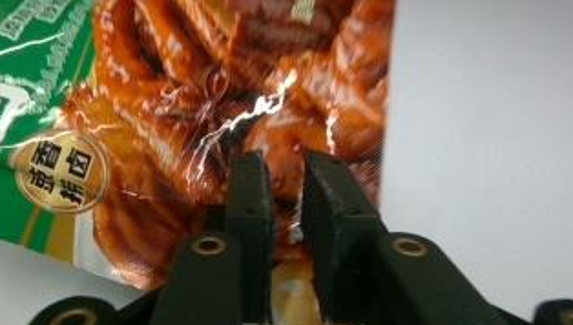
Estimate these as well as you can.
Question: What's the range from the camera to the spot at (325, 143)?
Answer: 12.7 cm

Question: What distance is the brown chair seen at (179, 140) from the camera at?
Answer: I don't see a brown chair.

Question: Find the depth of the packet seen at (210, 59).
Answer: 13.0 cm

